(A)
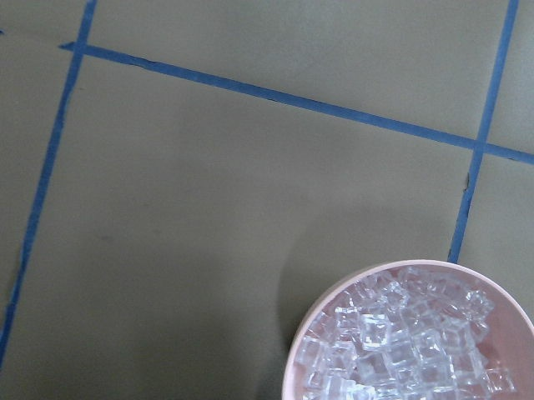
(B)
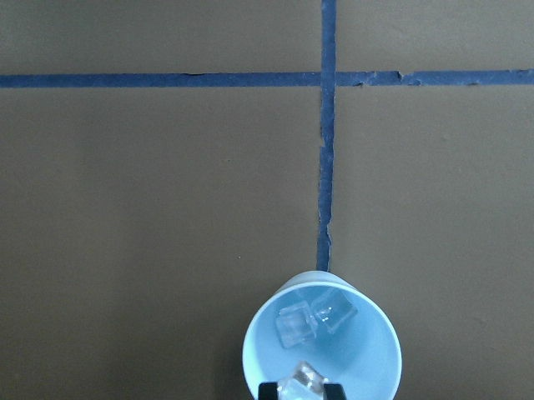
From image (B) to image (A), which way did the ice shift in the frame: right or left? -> right
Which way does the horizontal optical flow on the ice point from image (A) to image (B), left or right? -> left
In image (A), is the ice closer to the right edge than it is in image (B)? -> yes
